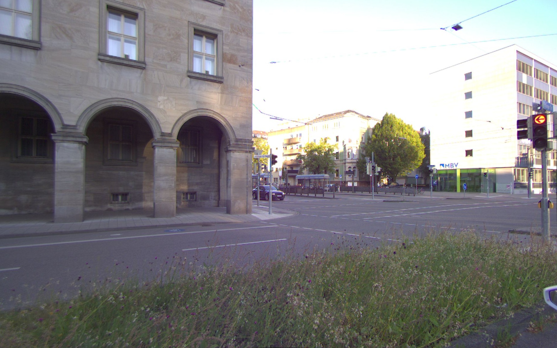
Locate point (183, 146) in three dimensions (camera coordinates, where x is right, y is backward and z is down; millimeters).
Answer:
(-5863, -17207, -1719)

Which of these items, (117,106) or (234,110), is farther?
(234,110)

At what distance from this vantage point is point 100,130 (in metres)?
14.8

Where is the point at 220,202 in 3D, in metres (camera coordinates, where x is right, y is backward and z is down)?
(-3.80, -17.86, 1.59)

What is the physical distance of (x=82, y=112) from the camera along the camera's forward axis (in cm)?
1156

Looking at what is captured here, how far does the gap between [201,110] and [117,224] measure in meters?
6.26

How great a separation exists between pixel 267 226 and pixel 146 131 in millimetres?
9558

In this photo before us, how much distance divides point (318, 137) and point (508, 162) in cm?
3683

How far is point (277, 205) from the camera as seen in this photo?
21.4 metres

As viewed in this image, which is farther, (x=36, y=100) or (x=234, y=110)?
(x=234, y=110)

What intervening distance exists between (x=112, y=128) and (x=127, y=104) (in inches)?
152

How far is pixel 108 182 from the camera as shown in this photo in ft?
49.3

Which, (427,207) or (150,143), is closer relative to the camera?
(150,143)

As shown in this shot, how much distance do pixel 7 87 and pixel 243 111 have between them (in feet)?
30.5

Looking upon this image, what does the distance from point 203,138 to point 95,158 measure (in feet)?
18.8

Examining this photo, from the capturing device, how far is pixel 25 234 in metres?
9.33

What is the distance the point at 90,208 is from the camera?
14579 mm

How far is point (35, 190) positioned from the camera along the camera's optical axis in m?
13.5

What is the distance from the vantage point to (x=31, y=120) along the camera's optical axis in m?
13.6

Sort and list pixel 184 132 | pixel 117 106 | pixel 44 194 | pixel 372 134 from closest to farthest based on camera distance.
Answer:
pixel 117 106, pixel 44 194, pixel 184 132, pixel 372 134

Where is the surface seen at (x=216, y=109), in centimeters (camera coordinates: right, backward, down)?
(-326, -1444, -325)

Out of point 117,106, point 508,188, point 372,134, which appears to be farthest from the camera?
point 372,134

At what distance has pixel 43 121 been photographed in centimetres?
1388
